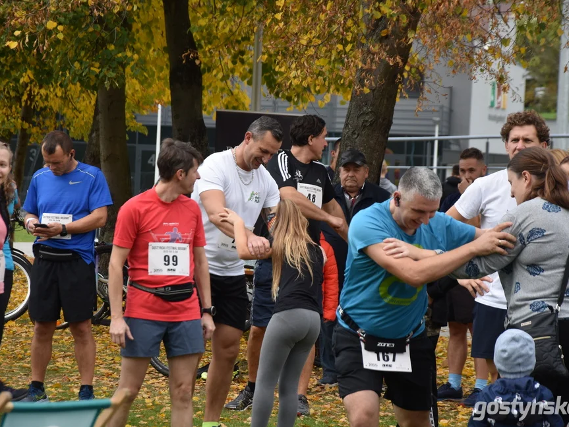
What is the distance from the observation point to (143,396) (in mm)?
14500

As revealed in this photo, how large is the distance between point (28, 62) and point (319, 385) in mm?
10702

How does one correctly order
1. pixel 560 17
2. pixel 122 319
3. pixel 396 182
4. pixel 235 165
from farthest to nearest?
pixel 396 182
pixel 560 17
pixel 235 165
pixel 122 319

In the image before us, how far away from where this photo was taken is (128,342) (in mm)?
9722

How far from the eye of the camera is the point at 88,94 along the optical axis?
32.7 m

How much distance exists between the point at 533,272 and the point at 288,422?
2.93 meters

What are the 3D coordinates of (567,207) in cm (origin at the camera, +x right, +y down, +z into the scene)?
(139, -3, 805)

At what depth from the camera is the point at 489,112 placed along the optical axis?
76.7 metres

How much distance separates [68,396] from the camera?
14.5 m

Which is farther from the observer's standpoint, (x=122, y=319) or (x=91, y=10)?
(x=91, y=10)

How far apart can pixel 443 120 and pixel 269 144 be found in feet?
205

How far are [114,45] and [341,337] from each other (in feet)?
45.7

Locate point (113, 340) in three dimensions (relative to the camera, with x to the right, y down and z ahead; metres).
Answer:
(-1.01, 0.76, 9.71)

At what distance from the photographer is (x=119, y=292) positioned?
971 cm

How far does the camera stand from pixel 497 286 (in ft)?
38.6

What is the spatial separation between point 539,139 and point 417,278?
3.46 meters

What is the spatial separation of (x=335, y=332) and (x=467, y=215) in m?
2.55

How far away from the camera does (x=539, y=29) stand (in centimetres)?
1894

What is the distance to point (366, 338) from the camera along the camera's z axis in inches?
349

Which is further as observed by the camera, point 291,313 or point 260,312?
point 260,312

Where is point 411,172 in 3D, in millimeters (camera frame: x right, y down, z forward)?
(651, -210, 8417)

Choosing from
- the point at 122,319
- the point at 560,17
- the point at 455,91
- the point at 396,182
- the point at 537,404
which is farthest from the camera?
the point at 455,91
